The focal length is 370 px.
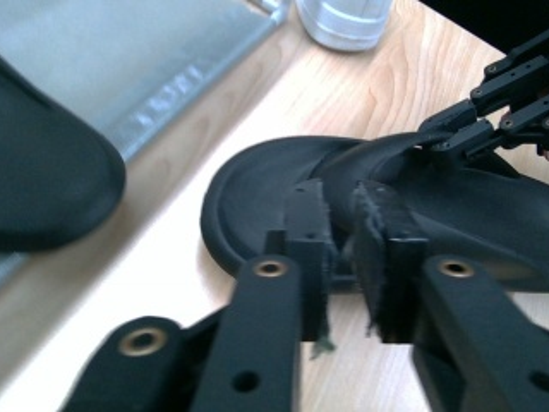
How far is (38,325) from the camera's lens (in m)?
0.21

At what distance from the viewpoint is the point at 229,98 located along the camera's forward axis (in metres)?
0.31

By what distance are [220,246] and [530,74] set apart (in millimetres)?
222

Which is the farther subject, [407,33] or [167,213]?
[407,33]

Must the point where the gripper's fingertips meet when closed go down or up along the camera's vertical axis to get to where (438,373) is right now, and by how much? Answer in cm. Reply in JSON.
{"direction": "down", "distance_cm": 2.5}

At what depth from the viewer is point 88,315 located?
0.21 meters

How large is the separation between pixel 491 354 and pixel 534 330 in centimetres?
1.0

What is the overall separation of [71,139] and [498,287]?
0.756 feet

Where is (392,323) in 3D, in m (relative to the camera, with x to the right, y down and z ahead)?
(0.027, 0.027, 0.082)

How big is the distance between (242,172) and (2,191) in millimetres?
127

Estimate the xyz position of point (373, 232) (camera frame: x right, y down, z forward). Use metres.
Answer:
(0.023, 0.006, 0.085)

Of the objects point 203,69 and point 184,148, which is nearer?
point 184,148

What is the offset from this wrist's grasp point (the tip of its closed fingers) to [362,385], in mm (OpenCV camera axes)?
(36, 105, 114)

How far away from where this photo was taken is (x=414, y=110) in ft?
1.17

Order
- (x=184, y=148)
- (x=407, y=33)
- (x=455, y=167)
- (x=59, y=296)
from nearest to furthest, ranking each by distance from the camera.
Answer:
(x=59, y=296) → (x=455, y=167) → (x=184, y=148) → (x=407, y=33)

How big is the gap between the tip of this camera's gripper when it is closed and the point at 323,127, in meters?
0.22

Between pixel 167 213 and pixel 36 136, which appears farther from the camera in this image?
pixel 167 213

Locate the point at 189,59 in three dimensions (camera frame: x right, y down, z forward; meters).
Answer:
(-0.071, -0.124, 0.318)

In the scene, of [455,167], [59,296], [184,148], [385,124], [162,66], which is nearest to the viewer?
[59,296]

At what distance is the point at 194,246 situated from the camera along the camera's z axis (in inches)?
9.69

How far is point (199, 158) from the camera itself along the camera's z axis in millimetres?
279

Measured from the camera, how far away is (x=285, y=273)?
2.85 inches

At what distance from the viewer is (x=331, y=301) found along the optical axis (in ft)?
0.81

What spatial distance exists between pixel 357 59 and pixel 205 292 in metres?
0.28

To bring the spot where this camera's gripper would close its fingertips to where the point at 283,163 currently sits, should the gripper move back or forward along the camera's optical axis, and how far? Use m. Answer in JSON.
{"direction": "forward", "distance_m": 0.137}

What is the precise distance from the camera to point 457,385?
63 millimetres

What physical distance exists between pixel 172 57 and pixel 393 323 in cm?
29.9
